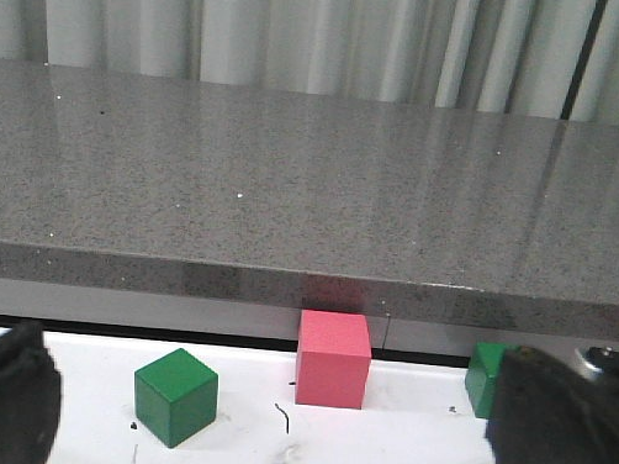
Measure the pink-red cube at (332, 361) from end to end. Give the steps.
True span ≈ 7.9 cm
Endpoints: (329, 405), (337, 314)
Apparent span = √((337 - 329)² + (405 - 314)²) = 91 px
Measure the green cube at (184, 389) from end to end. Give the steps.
True span ≈ 7.4 cm
Endpoints: (138, 419), (213, 371)
Apparent span = √((213 - 138)² + (419 - 371)²) = 89 px
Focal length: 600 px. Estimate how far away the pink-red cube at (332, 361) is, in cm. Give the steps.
Distance = focal length × true span / apparent span = 600 × 7.9 / 91 = 52.1 cm
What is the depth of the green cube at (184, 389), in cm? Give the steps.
Distance = focal length × true span / apparent span = 600 × 7.4 / 89 = 49.9 cm
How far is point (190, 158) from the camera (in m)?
0.76
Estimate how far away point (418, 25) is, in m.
1.07
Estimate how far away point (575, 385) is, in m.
0.08
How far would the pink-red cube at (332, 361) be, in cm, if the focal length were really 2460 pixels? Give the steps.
Distance = focal length × true span / apparent span = 2460 × 7.9 / 91 = 213.6 cm
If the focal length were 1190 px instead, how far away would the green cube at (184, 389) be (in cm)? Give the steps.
Distance = focal length × true span / apparent span = 1190 × 7.4 / 89 = 98.9 cm
